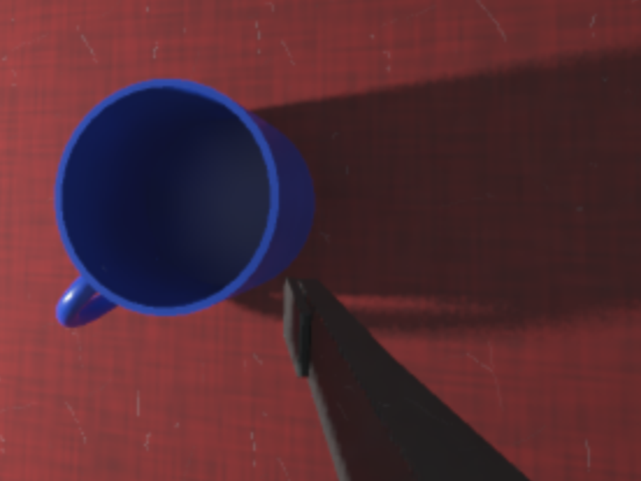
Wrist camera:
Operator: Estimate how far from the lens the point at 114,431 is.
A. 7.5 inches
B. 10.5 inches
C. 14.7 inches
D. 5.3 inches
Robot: C. 14.7 inches
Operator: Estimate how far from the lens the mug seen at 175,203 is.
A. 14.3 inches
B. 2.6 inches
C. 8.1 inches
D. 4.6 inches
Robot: A. 14.3 inches
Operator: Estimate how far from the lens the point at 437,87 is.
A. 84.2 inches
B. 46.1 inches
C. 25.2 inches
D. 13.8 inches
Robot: D. 13.8 inches
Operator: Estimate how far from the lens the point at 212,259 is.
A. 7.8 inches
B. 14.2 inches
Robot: B. 14.2 inches
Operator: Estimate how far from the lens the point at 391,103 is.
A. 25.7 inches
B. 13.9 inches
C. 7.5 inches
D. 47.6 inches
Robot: B. 13.9 inches
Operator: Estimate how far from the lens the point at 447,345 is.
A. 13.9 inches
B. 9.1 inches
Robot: A. 13.9 inches
